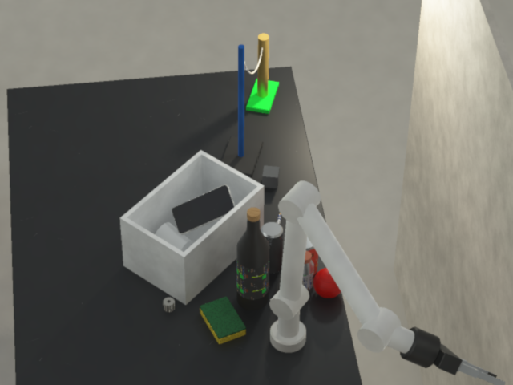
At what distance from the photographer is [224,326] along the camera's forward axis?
3701 millimetres

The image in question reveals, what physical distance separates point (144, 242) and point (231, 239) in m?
0.218

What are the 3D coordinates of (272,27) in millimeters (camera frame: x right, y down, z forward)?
(59, -620, 5937)

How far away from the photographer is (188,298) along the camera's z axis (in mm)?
3778

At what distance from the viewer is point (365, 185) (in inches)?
210.71

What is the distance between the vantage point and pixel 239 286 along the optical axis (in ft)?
12.255

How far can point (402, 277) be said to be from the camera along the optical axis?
4.941 meters

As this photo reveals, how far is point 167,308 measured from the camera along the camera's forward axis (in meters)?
3.754

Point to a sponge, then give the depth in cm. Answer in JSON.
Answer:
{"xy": [223, 320], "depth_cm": 371.5}

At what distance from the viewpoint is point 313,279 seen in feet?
12.422

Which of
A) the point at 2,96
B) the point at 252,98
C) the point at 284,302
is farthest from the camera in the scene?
the point at 2,96

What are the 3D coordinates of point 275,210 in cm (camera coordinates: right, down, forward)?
(4.8, 4.6, 400.4)

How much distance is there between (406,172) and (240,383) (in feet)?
4.313

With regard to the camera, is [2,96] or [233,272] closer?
[233,272]

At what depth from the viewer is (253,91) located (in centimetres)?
429.7

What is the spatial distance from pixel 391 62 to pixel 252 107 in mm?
1650

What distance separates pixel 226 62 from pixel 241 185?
1.985 meters

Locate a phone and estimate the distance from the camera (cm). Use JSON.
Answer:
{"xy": [203, 209], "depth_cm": 384.1}

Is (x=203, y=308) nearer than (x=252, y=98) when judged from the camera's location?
Yes
